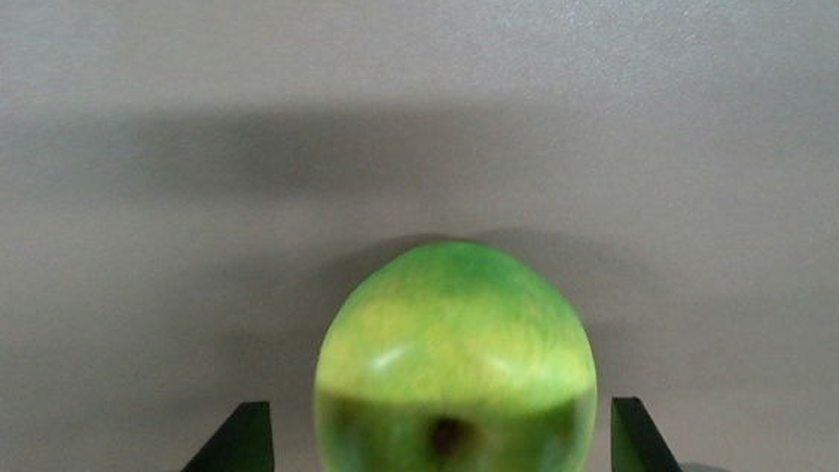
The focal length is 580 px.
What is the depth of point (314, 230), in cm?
19.6
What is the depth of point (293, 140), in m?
0.189
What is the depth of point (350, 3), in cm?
18.0
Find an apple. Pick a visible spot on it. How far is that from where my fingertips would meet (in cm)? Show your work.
Where the fingertips would meet: pixel (441, 410), depth ≈ 16.4 cm
Apple: pixel (454, 383), depth ≈ 13.7 cm
Forward = object depth − fingertip depth = 13.7 − 16.4 = -2.7 cm
Right of the fingertips ≈ 0.5 cm
Down from the fingertips ≈ -1.6 cm
Straight-line distance = √(forward² + right² + down²) = √((-2.7)² + 0.5² + (-1.6)²) = 3.2 cm
